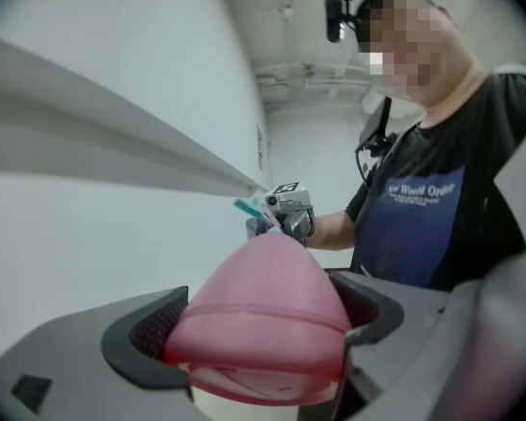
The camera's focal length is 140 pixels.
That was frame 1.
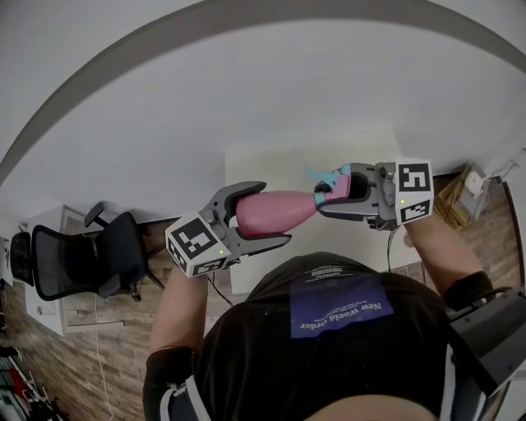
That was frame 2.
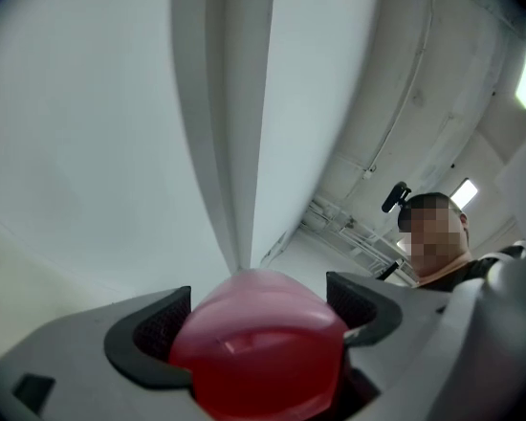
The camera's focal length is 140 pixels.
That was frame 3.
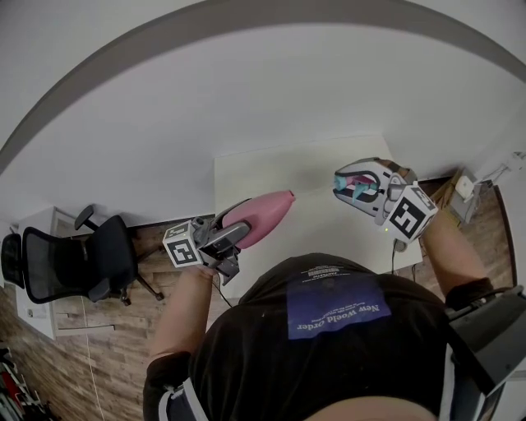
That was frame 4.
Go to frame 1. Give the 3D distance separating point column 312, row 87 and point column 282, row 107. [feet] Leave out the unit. 2.2
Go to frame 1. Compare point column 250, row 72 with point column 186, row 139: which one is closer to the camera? point column 186, row 139
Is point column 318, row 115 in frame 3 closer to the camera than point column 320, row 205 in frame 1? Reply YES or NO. YES
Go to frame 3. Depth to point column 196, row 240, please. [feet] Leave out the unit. 2.3
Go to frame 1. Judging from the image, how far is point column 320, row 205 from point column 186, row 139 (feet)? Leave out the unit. 7.6
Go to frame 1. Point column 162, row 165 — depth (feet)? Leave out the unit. 1.5
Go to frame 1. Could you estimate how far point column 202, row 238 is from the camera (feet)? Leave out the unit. 2.5
